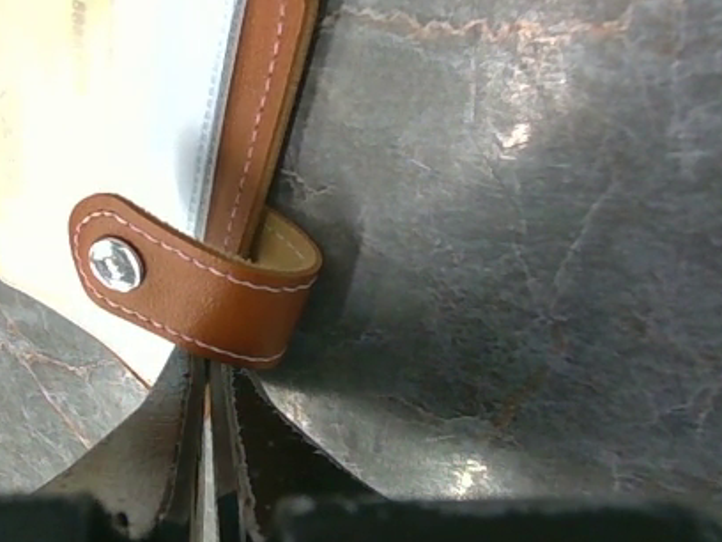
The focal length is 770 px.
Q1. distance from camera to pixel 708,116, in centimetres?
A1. It's roughly 8.4 centimetres from the lens.

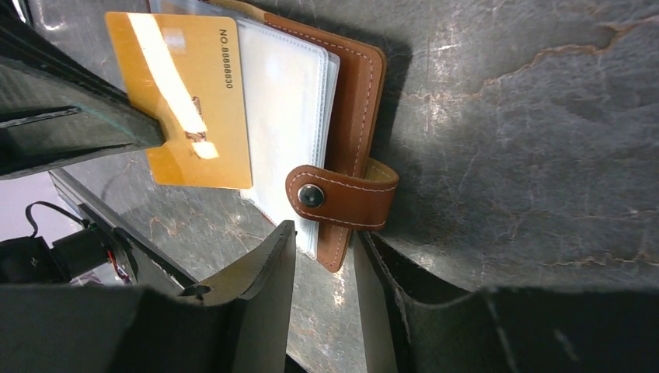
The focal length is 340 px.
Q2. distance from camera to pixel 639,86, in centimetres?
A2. It's roughly 7.6 centimetres from the lens.

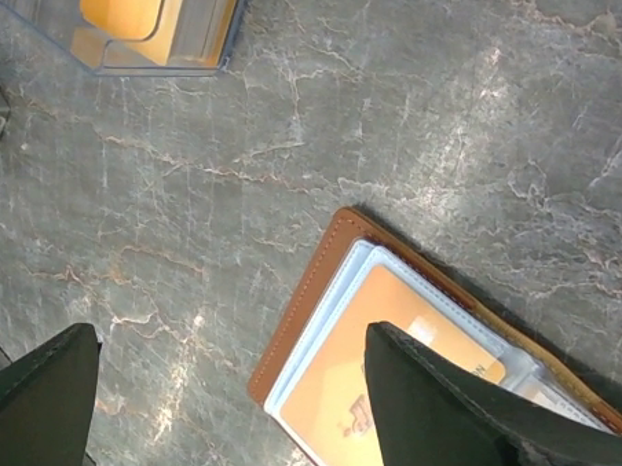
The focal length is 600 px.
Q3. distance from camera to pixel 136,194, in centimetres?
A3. It's roughly 29.1 centimetres from the lens.

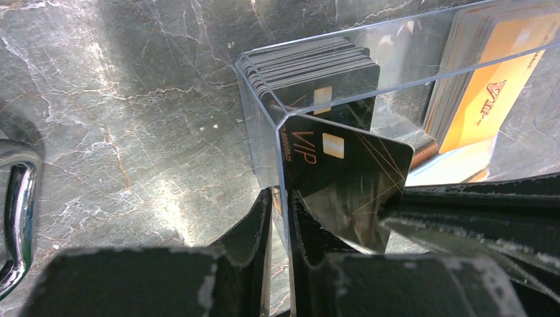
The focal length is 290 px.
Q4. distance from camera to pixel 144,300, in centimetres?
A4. It's roughly 3.0 centimetres from the lens.

